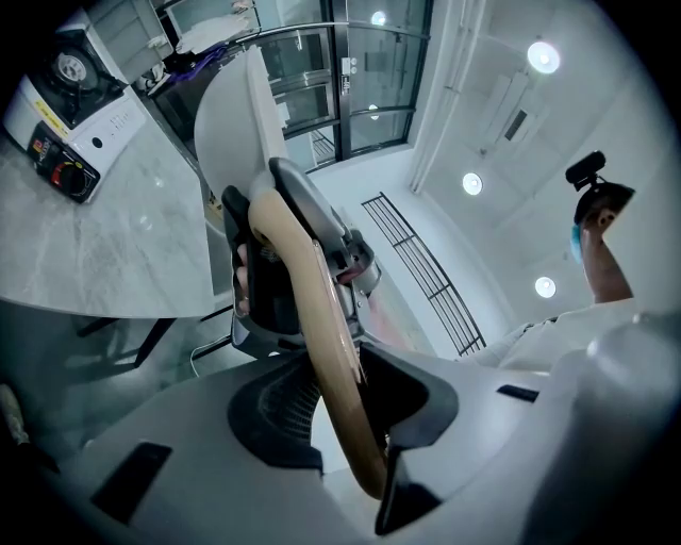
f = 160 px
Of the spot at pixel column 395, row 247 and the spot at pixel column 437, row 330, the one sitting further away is the spot at pixel column 395, row 247.
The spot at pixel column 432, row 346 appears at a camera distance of 10.0 ft.
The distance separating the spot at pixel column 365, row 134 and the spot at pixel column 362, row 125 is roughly 0.9 ft.
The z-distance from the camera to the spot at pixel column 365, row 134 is 9.5 ft.
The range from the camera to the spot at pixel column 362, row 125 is 8.7 ft.
